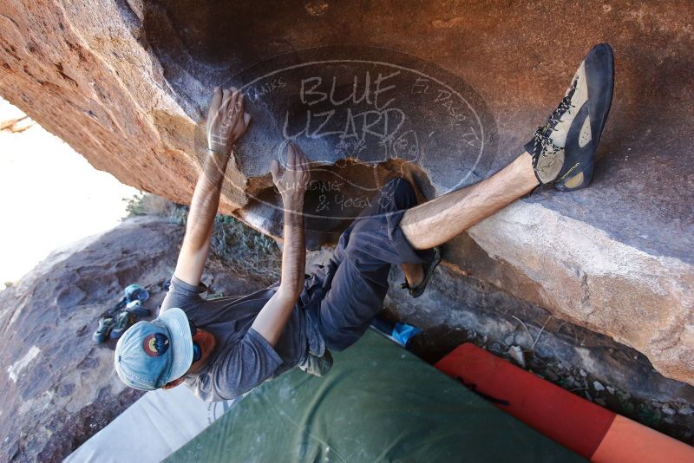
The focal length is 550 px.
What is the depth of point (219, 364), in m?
1.198
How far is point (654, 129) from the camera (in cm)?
105.4
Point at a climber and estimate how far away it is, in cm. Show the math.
Pixel: (357, 256)
Edge pixels: (118, 370), (611, 100)
Size in the image = √((611 - 118)² + (370 - 100)²) = 562 px
Real size ≈ 128.2 cm
Depth = focal length · real size / size in the image = 550 · 128.2 / 562 = 125.5 cm
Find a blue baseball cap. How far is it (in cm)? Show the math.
Pixel: (154, 351)
Edge pixels: (121, 380), (187, 322)
Size in the image = √((187 - 121)² + (380 - 322)²) = 88 px
Real size ≈ 18.1 cm
Depth = focal length · real size / size in the image = 550 · 18.1 / 88 = 113.1 cm
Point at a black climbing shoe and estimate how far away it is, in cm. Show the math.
Pixel: (575, 125)
Edge pixels: (554, 185), (608, 45)
Size in the image = √((608 - 554)² + (185 - 45)²) = 150 px
Real size ≈ 27.0 cm
Depth = focal length · real size / size in the image = 550 · 27.0 / 150 = 99.0 cm
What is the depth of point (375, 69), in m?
1.289
